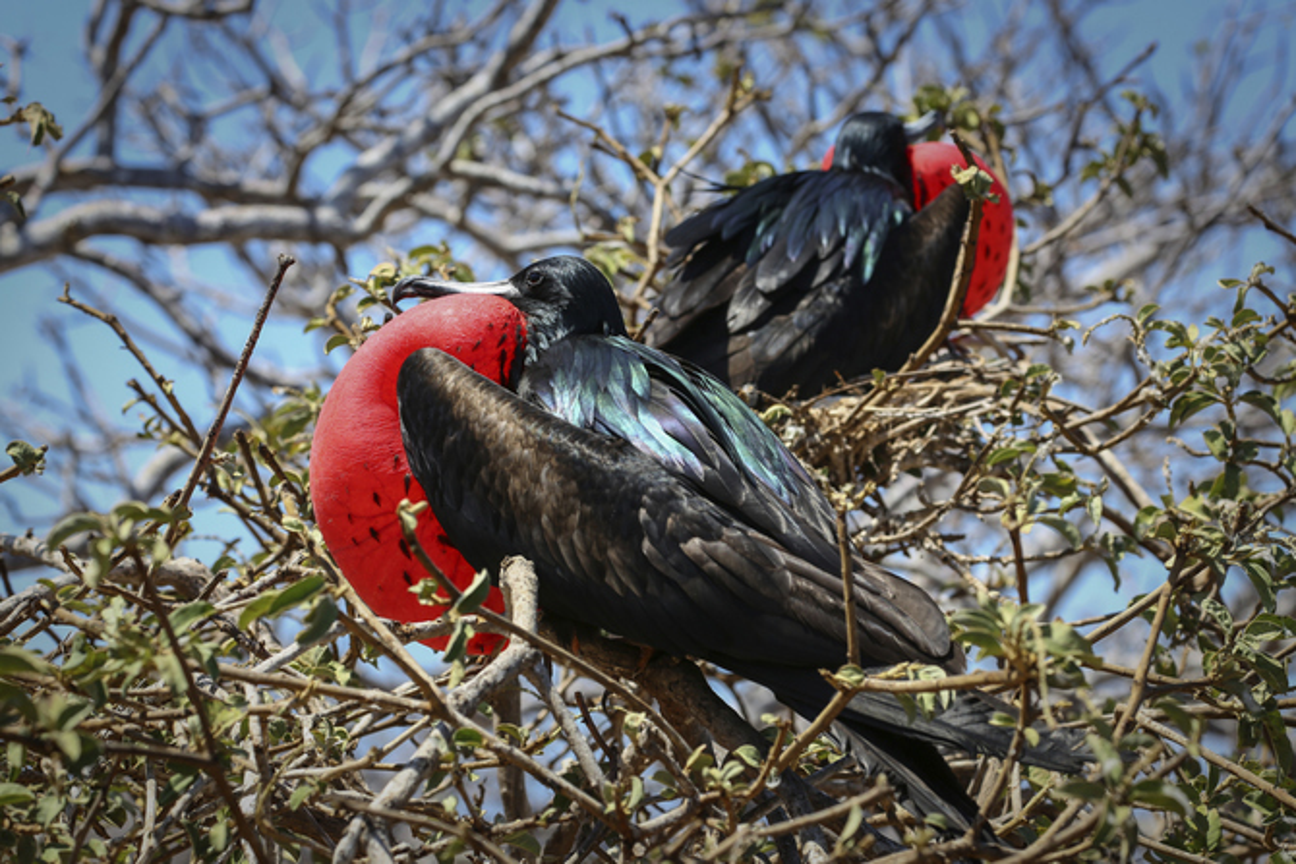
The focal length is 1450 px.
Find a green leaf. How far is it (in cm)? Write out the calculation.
Location: (279, 600)
Edge pixels: (238, 621), (324, 580)
Apparent size = √((324 − 238)² + (621 − 580)²) = 95 px
Actual size ≈ 5.4 cm
Depth = focal length × actual size / apparent size = 1450 × 5.4 / 95 = 82.4 cm
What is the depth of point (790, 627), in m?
1.05
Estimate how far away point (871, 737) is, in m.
1.03
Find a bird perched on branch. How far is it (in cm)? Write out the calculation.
Location: (674, 518)
Edge pixels: (395, 298), (1074, 768)
Apparent size = √((1074 − 395)² + (768 − 298)²) = 826 px
Actual size ≈ 63.0 cm
Depth = focal length × actual size / apparent size = 1450 × 63.0 / 826 = 110.6 cm
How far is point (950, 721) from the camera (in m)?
1.00
